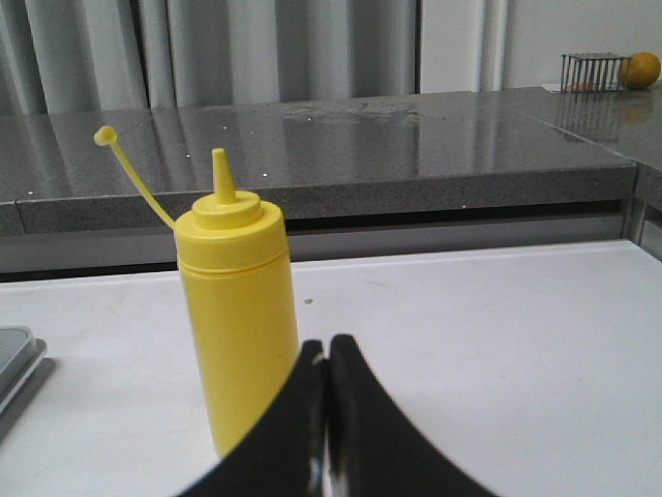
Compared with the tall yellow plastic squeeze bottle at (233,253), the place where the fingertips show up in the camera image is lower.
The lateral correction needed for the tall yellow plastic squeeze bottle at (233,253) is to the left.
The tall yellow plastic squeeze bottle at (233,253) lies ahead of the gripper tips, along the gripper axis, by 14.9 centimeters.
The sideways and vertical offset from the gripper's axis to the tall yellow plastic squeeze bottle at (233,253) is 5.4 centimeters to the left and 3.1 centimeters down.
